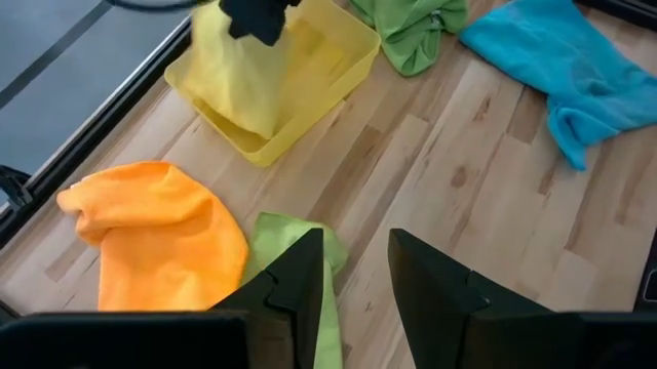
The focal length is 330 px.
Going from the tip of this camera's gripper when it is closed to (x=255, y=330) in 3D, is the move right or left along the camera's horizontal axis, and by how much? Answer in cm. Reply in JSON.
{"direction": "left", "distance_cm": 1.8}

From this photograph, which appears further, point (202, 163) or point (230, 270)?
point (202, 163)

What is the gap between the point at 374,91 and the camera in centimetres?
50.8

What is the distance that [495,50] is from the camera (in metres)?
0.516

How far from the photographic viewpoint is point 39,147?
4.808 ft

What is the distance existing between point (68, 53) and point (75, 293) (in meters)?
1.773

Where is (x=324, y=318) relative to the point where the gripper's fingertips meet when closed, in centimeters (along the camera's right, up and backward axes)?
(-1.7, -13.6, -28.2)

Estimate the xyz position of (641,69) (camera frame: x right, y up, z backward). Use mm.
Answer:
(472, 180, -502)

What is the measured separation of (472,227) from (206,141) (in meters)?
0.388

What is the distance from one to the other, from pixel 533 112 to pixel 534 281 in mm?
248

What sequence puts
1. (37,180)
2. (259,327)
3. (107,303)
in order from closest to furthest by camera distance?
(259,327), (107,303), (37,180)

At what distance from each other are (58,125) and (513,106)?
1834mm

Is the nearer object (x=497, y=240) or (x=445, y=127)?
(x=497, y=240)

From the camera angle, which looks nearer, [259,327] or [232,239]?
[259,327]

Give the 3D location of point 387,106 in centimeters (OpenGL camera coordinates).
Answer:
(8.5, 12.2, -49.9)

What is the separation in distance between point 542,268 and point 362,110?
0.319 metres

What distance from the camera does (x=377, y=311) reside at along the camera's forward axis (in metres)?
0.403

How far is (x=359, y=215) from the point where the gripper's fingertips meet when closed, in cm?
33.5

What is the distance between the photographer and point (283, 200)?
0.451 meters

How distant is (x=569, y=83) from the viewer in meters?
0.484

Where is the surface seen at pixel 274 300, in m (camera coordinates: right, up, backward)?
(-0.010, -0.021, -0.060)

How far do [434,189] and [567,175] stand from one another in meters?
0.187

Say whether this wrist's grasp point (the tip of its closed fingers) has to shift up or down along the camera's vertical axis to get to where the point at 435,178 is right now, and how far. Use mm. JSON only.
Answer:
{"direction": "up", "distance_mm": 31}

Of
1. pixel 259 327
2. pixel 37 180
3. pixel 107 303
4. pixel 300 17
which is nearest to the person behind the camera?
pixel 259 327

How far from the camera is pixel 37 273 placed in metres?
0.423

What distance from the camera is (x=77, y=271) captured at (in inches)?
16.66

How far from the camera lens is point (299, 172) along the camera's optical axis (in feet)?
1.523
